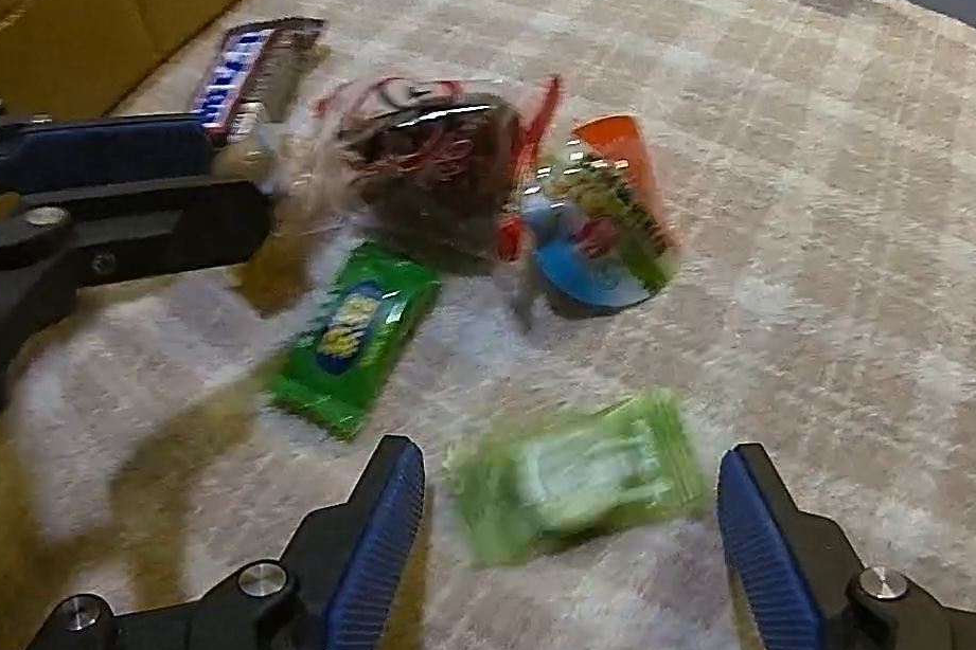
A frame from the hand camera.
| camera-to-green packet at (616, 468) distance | 0.123 m |
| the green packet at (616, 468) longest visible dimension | 0.047 m |
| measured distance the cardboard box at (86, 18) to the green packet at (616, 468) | 0.228 m |
